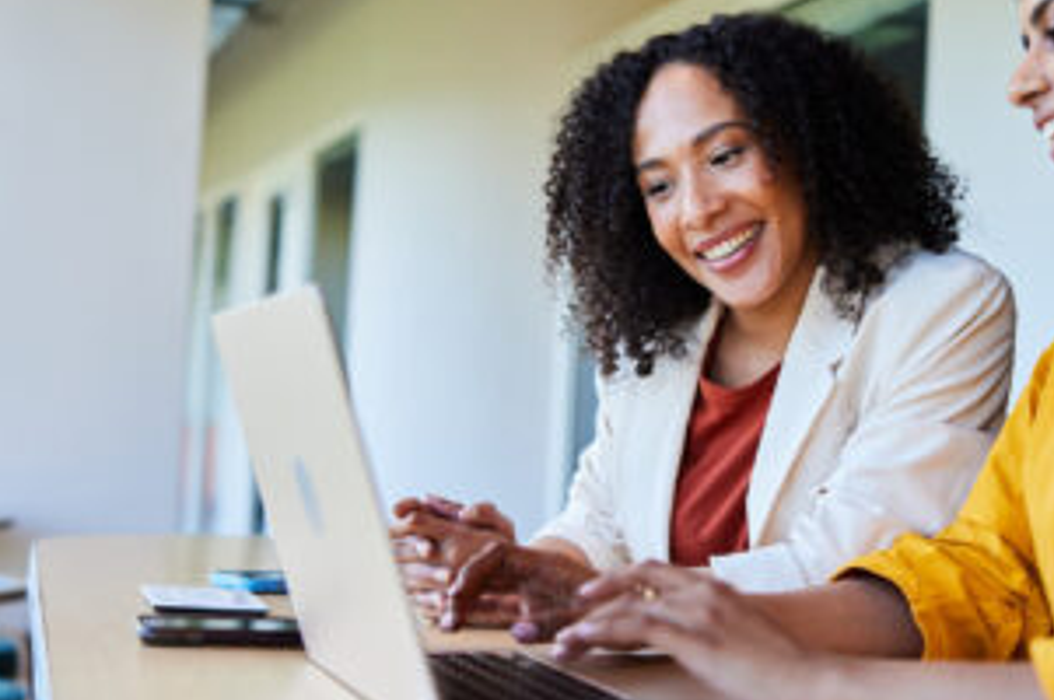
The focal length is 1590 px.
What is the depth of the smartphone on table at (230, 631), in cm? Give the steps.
Edge pixels: (137, 630), (300, 632)
Real size ~ 15.9 cm
Apparent size = sqrt((300 - 137)**2 + (632 - 630)**2) = 163 px
Distance = focal length * real size / apparent size = 1590 * 15.9 / 163 = 155.1 cm
